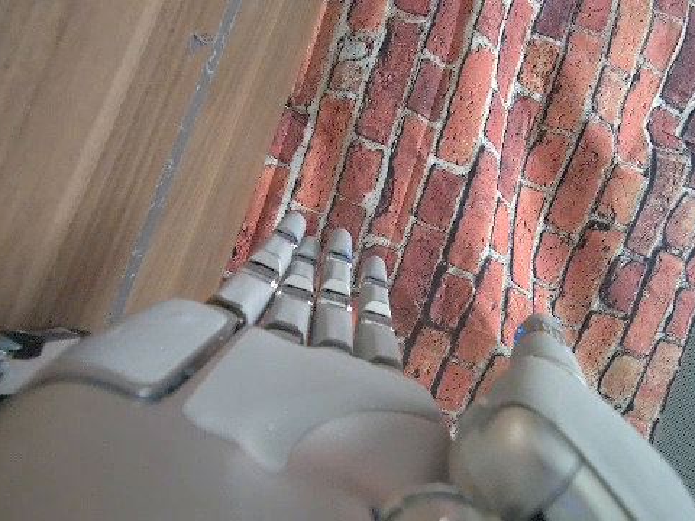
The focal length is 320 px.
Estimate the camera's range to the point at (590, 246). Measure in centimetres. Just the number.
57.2
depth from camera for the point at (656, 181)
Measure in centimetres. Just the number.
54.2
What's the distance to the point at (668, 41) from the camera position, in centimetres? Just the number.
58.1
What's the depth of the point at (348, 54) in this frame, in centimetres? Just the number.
54.0
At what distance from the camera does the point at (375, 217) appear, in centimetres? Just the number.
53.2
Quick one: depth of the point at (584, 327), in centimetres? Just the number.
59.1
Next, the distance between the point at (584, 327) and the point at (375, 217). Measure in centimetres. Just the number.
45.1
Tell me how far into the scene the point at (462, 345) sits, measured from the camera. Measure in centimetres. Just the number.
54.6
